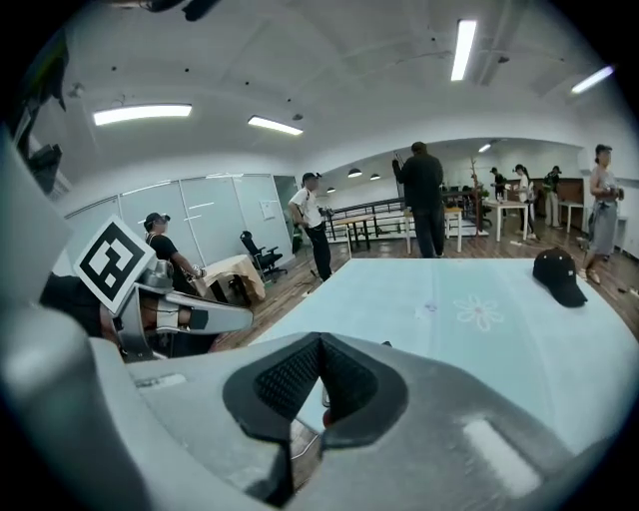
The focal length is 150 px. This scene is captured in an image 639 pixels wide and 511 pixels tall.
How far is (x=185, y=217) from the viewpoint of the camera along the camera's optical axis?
200.2 cm

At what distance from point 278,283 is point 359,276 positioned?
2.30 metres

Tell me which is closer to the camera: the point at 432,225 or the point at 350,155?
the point at 432,225

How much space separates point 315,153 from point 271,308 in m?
4.12

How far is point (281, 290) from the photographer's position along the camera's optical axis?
2434 millimetres

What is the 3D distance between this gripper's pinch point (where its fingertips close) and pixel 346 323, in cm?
36.6

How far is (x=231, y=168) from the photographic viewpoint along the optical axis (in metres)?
2.61

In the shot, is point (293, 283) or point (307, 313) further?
point (293, 283)

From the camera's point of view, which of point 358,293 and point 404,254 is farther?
point 404,254

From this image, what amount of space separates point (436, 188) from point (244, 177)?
3.53m

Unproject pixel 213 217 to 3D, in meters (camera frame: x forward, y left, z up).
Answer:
(2.414, 2.032, 0.752)

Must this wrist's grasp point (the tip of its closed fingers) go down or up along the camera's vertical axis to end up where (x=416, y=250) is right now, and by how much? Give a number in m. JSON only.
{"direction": "up", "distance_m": 0.186}

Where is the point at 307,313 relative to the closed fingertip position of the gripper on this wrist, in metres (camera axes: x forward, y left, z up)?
(0.408, 0.045, -0.150)

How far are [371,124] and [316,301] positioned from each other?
13.598ft

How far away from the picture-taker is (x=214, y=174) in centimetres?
234.6

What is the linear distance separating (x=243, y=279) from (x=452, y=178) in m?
8.64

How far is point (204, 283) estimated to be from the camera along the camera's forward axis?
58.37 inches

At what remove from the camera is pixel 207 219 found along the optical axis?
2.32 meters

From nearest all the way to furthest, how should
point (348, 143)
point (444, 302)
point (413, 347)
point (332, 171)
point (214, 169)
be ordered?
point (413, 347), point (444, 302), point (214, 169), point (348, 143), point (332, 171)

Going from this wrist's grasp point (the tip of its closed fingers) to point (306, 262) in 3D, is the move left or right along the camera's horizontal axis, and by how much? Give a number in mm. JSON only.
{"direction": "left", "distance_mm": 352}

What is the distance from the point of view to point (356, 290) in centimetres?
58.7

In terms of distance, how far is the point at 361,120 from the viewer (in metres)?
2.81

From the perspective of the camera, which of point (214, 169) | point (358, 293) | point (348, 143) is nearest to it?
point (358, 293)

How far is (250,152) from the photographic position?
2.90 metres

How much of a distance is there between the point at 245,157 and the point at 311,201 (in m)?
2.39

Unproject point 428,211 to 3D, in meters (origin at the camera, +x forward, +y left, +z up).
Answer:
(1.584, -1.327, 0.570)

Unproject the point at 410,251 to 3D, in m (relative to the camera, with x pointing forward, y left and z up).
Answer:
(2.582, -1.683, 0.114)
